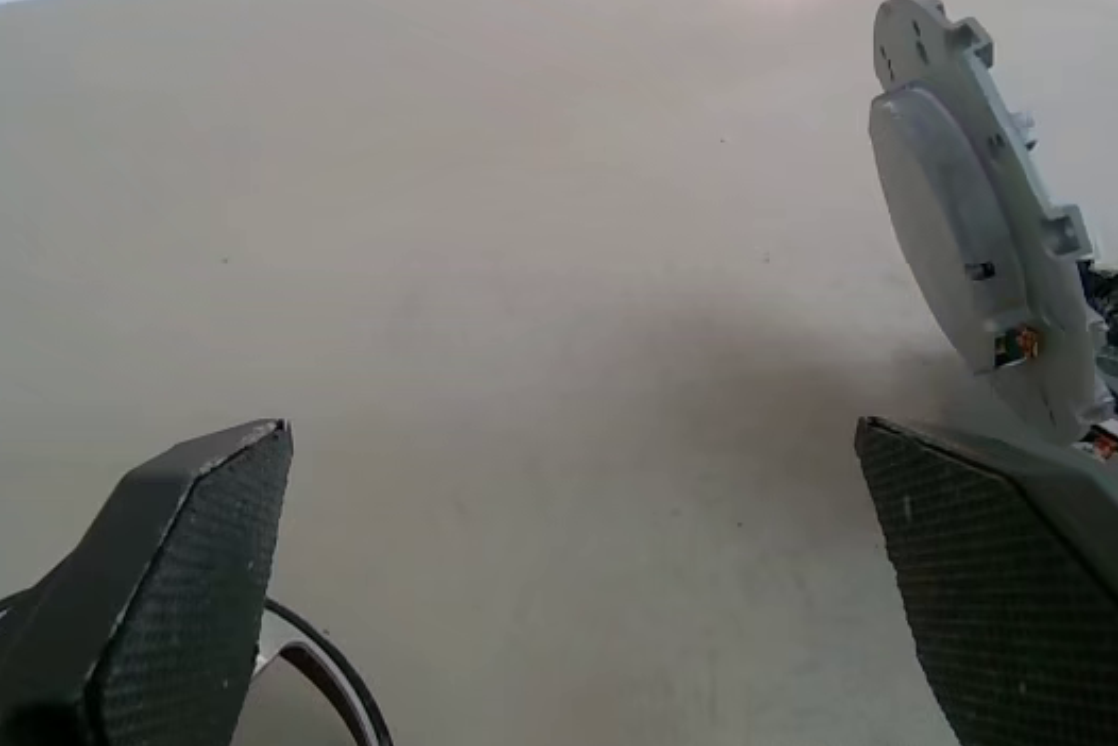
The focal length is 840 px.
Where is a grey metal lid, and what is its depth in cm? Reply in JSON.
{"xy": [989, 249], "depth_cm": 15.2}
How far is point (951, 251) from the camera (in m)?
0.16
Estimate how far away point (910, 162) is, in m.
0.17
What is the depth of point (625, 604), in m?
0.18
